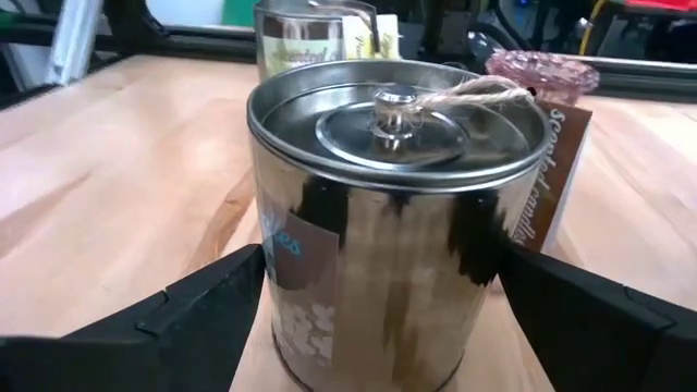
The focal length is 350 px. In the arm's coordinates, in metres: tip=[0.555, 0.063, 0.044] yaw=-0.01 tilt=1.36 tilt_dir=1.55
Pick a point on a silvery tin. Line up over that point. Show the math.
Silvery tin: at (398, 219)
Where the gripper would land: (390, 257)
Offset right in the picture ≈ -0.004 m
Offset up in the picture ≈ -0.026 m (measured in the arm's xy plane; from this camera angle, the point appears above the landing spot)
Picture right, in the arm's axes = (cos(yaw), sin(yaw)) = (cos(-0.01), sin(-0.01)) = (1.000, -0.010)
Picture up, in the arm's axes = (-sin(yaw), cos(yaw)) = (0.010, 1.000)
Move = offset right × picture right + offset up × picture up = -0.004 × (1.000, -0.010) + (-0.026) × (0.010, 1.000) = (-0.004, -0.026) m
Target = tip + move = (0.555, 0.063) + (-0.004, -0.026) = (0.551, 0.037) m
Length of the move = √((-0.004)² + (-0.026)²) = 0.026 m
Lined up before moving (within 0.02 m)? 0.026 ≥ 0.02, so no
